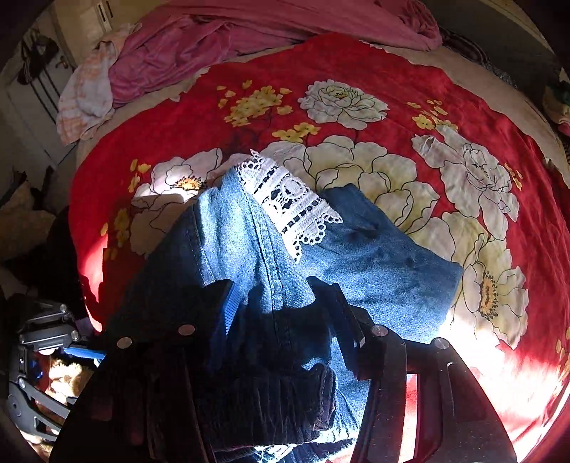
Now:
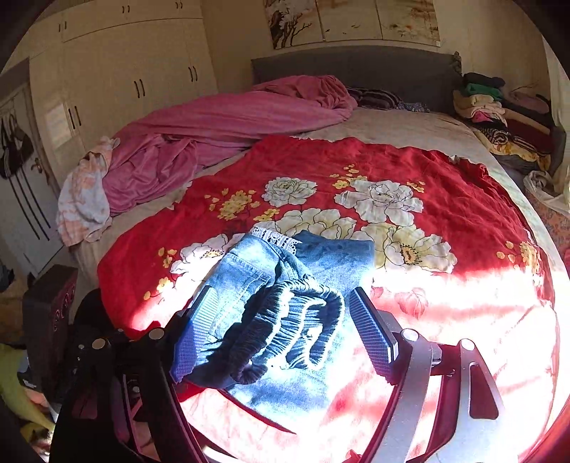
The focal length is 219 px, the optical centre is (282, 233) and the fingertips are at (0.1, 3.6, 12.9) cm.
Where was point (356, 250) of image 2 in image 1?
[434, 284]
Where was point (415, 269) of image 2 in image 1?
[486, 329]
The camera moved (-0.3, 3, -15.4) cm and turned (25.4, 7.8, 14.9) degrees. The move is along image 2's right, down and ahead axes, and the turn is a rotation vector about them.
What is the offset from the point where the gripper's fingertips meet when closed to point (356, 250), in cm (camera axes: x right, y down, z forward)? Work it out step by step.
Match in image 1: (434, 284)
Lens distortion: large, but it mostly cancels out here
Without the rotation = (434, 284) rotated by (-25.4, -7.8, -14.9) degrees = (437, 349)
Shift in y = 349 − 250 = 99 px
Pixels from centre = 349 − 233 = 116 px
Depth = (focal length × move down − pixels from centre × move ahead) ÷ shift = (219 × 3 − 116 × (-15.4)) ÷ 99 = (657 − (-1786.4)) ÷ 99 = 2443.4 ÷ 99 = 24.7 cm
Right of the camera ≈ 8.6 cm
Down from the camera ≈ 2.0 cm
From the fingertips = (right, down, depth) − fingertips = (8.6, 2.0, 24.7) − (0.1, 3.6, 12.9) = (8.5, -1.6, 11.8) cm
Would closing now pinch that exact spot? no
